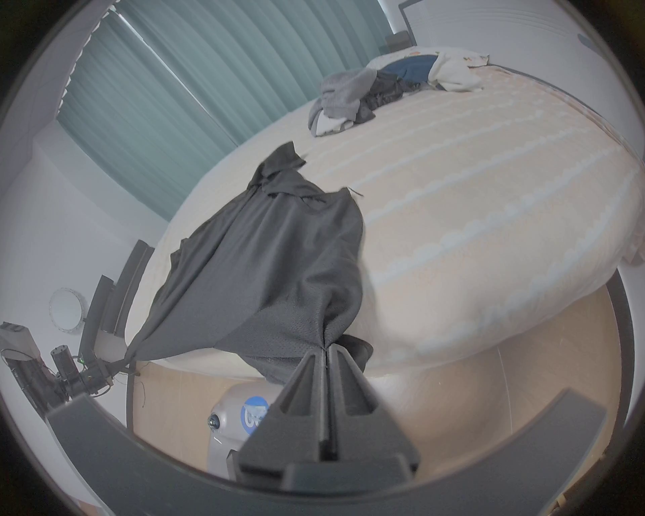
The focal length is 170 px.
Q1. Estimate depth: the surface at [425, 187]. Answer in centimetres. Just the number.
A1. 18.1

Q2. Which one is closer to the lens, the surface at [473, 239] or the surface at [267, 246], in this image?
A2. surface at [473, 239]

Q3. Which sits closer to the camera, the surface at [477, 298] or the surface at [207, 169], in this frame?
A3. surface at [477, 298]

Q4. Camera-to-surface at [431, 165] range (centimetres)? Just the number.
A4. 19.2

